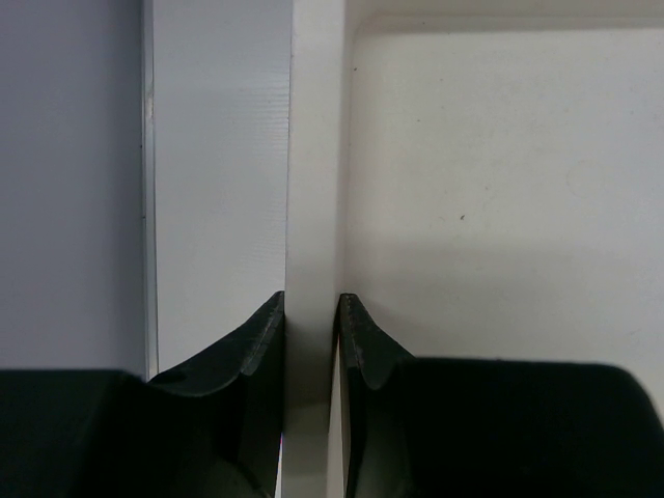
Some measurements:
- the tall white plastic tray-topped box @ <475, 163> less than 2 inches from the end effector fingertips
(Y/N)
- N.
